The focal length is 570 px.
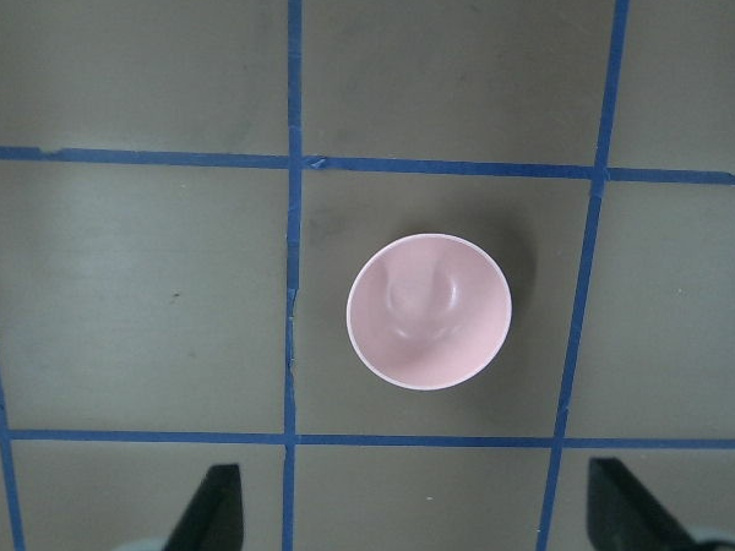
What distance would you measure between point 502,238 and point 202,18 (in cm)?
27.6

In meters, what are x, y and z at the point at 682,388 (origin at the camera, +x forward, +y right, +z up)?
(0.495, 0.275, -0.099)

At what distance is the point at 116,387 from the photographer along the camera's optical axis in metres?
0.475

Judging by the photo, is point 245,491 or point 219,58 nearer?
point 219,58

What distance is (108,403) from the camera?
47.8 centimetres

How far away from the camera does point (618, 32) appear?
0.413 m

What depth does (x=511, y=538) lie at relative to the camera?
531 mm

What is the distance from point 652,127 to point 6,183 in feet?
1.610

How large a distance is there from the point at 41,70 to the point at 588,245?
433 mm

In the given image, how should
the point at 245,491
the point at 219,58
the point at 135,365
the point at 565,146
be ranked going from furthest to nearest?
the point at 245,491 > the point at 135,365 > the point at 565,146 > the point at 219,58

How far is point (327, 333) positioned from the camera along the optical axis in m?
0.470

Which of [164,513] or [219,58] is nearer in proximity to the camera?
[219,58]

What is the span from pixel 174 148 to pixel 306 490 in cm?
31.2

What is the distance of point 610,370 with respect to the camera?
1.599 feet

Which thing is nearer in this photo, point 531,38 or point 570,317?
point 531,38

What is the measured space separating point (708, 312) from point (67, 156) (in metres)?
0.526

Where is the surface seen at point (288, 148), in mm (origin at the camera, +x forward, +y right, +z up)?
(427, -59, 95)

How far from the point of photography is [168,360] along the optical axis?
0.470 metres

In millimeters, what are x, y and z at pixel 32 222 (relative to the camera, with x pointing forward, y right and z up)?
(434, -257, 41)

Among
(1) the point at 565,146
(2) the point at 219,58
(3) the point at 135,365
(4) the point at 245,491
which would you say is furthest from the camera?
(4) the point at 245,491

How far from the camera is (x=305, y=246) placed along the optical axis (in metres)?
0.449

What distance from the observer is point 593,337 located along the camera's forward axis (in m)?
0.479

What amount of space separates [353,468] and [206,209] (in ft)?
0.842
